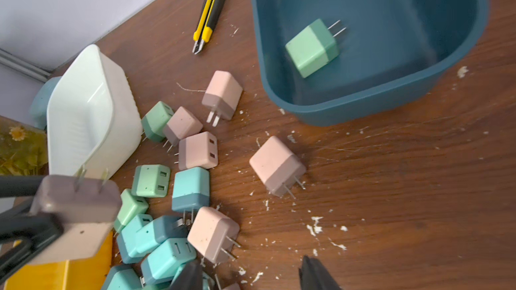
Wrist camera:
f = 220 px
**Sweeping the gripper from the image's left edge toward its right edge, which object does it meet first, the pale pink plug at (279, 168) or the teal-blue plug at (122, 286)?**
The teal-blue plug

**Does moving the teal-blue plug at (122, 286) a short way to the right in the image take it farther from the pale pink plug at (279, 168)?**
No

